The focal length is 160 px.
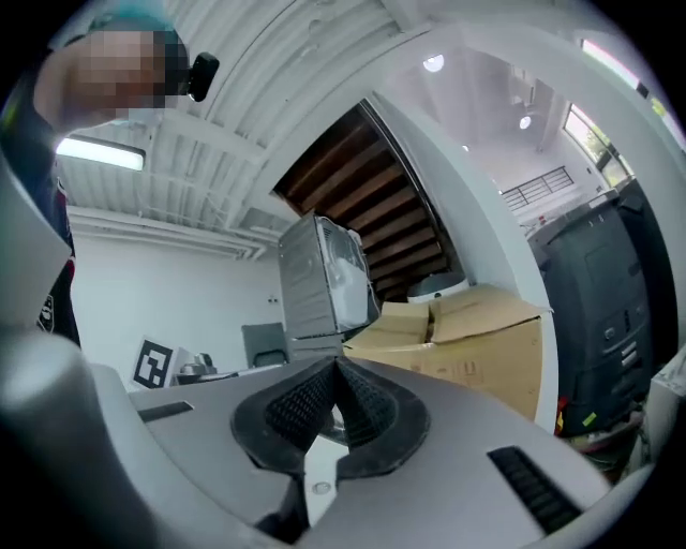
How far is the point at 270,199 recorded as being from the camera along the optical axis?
160.6 cm

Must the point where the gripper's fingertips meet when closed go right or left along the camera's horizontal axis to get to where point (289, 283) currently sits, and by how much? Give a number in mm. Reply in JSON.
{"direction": "left", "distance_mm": 364}

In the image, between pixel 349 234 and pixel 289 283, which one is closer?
pixel 289 283

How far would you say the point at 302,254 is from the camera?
106.9cm

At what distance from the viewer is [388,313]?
0.88 metres

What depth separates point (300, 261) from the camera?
3.528 feet

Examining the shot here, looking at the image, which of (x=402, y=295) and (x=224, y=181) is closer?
(x=224, y=181)

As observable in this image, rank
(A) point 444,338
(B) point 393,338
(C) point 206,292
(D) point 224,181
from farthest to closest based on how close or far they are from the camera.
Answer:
(C) point 206,292
(D) point 224,181
(B) point 393,338
(A) point 444,338

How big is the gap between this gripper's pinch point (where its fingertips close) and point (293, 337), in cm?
107.9

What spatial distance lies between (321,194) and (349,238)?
71.6cm

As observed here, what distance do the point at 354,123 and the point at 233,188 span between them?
57.36 inches

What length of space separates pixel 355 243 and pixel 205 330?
2.08m

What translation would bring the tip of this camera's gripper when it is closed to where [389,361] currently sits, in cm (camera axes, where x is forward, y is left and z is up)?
(26.4, -12.8, -16.7)

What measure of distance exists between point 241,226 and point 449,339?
8.242ft

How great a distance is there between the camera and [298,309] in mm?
1045

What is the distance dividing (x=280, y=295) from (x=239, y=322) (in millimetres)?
816

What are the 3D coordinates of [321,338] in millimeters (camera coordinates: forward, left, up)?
(905, 120, -372)

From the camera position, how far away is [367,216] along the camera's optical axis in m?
1.77

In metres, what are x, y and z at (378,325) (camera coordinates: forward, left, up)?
(0.767, -0.183, -0.251)

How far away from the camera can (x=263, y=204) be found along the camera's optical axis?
1.63m

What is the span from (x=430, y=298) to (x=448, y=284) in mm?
168

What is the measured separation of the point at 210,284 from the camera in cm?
186.4

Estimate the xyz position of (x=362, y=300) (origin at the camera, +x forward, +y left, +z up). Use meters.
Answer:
(1.035, -0.137, -0.170)

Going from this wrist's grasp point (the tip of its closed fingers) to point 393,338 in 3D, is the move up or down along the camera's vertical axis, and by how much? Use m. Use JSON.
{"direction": "down", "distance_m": 0.206}

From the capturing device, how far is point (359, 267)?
1184mm

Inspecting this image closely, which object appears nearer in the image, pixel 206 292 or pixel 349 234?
pixel 349 234

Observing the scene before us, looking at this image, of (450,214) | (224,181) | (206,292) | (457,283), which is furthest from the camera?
(206,292)
